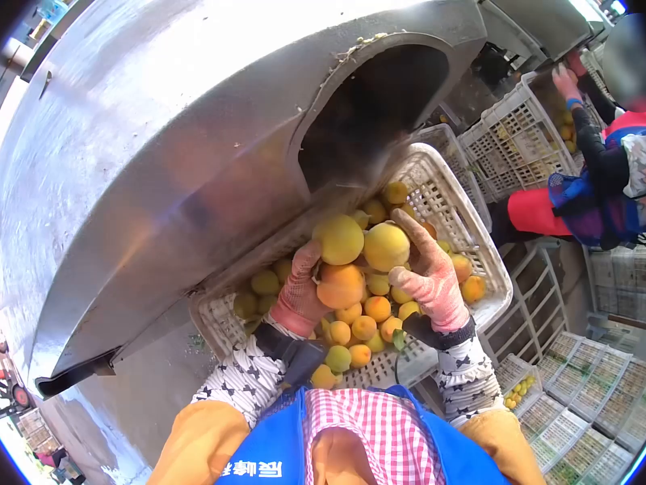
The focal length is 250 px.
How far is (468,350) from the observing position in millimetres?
275

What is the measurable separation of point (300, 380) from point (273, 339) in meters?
0.067

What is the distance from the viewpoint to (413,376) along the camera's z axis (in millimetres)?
381

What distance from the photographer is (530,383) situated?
985mm

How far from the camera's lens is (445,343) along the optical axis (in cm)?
29.0

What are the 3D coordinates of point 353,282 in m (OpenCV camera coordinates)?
(0.036, 0.048, 0.295)

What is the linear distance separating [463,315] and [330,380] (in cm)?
31.7

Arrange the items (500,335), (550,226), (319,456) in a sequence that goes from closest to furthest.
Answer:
(319,456)
(550,226)
(500,335)

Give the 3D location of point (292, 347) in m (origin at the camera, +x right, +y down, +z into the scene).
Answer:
(-0.041, 0.139, 0.306)

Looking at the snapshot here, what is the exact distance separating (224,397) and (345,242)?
26.3cm

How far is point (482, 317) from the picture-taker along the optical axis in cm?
39.3

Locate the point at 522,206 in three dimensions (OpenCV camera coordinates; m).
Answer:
(0.679, -0.126, 0.636)

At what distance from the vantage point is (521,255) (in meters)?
1.280

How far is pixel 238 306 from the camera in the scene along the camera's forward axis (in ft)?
1.685

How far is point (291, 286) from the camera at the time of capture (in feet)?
0.996

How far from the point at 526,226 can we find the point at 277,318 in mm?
819

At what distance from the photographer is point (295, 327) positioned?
0.315m

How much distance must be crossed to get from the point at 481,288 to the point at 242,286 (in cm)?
53.1

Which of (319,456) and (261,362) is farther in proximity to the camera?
(261,362)

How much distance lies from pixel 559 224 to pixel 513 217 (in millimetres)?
187

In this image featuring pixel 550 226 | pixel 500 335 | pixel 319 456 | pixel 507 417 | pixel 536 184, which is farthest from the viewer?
pixel 500 335

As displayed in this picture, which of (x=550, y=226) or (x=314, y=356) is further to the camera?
(x=550, y=226)
